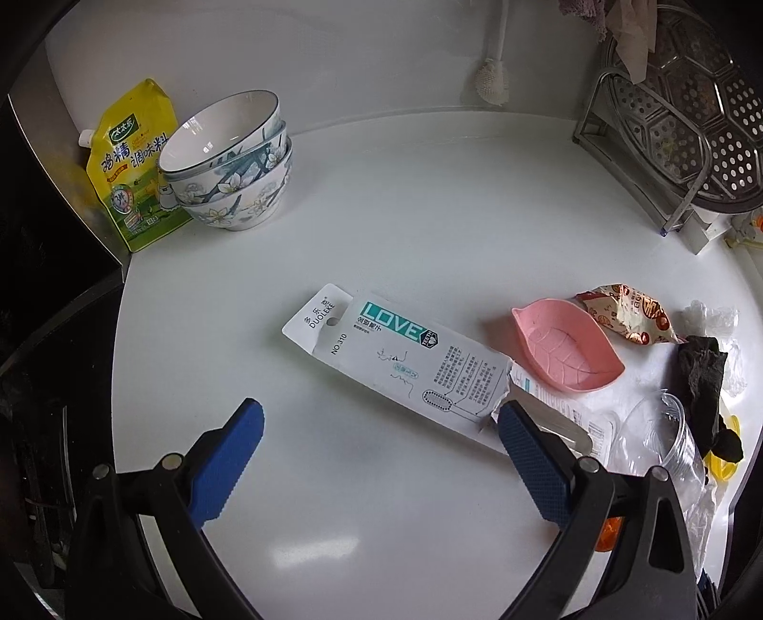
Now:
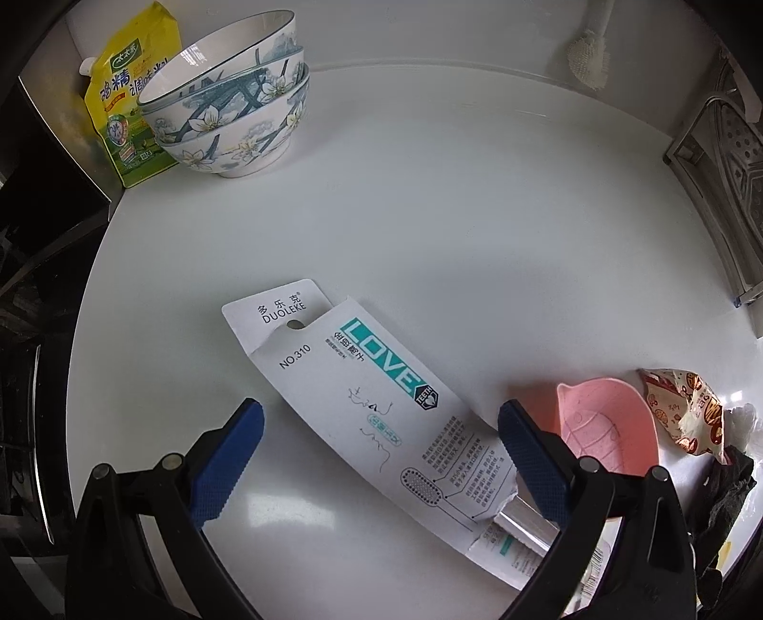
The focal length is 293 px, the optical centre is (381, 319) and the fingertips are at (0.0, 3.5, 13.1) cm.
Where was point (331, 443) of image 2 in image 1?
[376, 389]
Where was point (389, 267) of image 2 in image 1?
[381, 264]
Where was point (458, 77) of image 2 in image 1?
[397, 122]
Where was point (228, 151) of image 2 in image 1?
[246, 207]
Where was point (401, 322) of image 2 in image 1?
[399, 295]
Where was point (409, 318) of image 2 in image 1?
[403, 291]
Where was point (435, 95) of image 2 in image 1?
[382, 141]
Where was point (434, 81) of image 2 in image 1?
[380, 130]
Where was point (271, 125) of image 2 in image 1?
[275, 184]
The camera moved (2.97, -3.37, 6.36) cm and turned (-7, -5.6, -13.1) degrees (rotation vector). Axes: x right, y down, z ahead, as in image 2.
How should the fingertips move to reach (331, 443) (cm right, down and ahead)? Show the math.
In image 1: (376, 389)
Lens distortion: too large to triangulate
Estimated depth ≈ 10.3 cm
Right of the camera ≈ -1.9 cm
Down from the camera ≈ 4.7 cm
From the fingertips = (right, down, depth) - fingertips = (-1.9, 4.7, 10.3) - (0.0, 3.5, 13.1) = (-1.9, 1.2, -2.8) cm
Between the fingers? maybe
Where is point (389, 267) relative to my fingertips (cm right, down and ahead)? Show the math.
In image 1: (381, 264)
Lens distortion: small
Corrected for the turn = (381, 264) rotated by (7, 5.6, 13.1) degrees = (427, 230)
Parallax in x = 427 - 389 = 38 px
Pixels from centre = 427 - 381 = 46 px
Depth = (focal length · move right - pixels from centre · move ahead) / parallax = (293 · 2.97 - 46 · 6.36) / 38 = (870.21 - 292.56) / 38 = 577.65 / 38 = 15.2 cm
Right of the camera = (x - centre x) · depth / focal length = (389 - 381) · 15.2 / 293 = 0.4 cm
Down from the camera = (y - centre y) · depth / focal length = (267 - 319) · 15.2 / 293 = -2.7 cm
From the fingertips = (right, down, depth) - fingertips = (0.4, -2.7, 15.2) - (0.0, 3.5, 13.1) = (0.4, -6.2, 2.1) cm
Between the fingers? no
